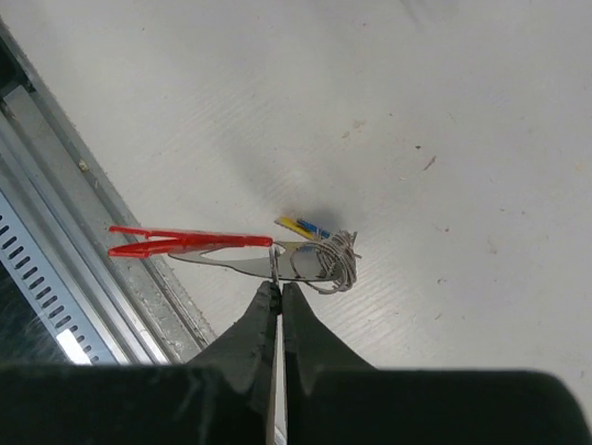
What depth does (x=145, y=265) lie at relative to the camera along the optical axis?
14.55 inches

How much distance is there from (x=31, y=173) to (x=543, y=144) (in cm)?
43.8

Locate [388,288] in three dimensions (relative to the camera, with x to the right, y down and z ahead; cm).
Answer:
(7.7, 5.5, 35.9)

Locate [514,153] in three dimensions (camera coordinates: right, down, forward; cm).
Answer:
(17.9, -5.6, 35.4)

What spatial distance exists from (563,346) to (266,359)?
0.362 meters

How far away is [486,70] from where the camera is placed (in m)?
0.355

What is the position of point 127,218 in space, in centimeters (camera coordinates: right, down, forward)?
(-14.7, -0.4, 36.9)

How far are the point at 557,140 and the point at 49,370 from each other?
403 mm

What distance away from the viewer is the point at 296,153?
36.2 cm

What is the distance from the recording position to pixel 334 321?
0.361 meters

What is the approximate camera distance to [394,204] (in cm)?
35.9

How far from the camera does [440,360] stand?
358 millimetres

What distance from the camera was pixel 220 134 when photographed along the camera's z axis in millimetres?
364

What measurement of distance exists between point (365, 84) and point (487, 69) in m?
0.099

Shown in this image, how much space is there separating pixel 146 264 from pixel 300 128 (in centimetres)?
17.7

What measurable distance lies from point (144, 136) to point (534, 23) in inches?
13.18

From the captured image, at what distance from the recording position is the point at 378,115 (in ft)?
1.178

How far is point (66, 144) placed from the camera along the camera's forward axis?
37.2 centimetres
